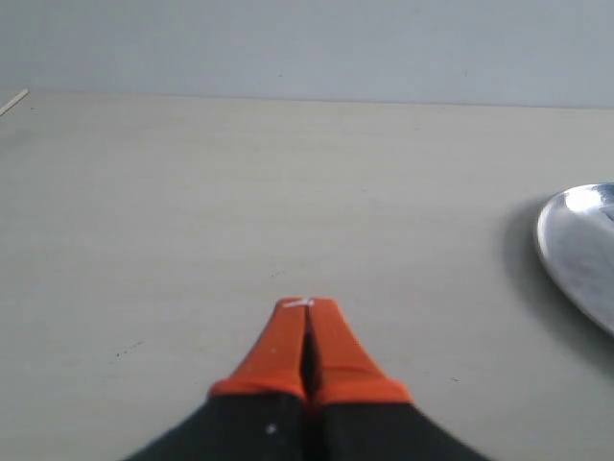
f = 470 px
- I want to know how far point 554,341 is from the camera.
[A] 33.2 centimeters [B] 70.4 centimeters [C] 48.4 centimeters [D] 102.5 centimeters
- A
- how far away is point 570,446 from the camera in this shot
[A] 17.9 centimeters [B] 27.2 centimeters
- B
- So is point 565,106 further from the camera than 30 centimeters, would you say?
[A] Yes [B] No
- A
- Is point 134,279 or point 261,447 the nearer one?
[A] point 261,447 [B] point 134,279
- A
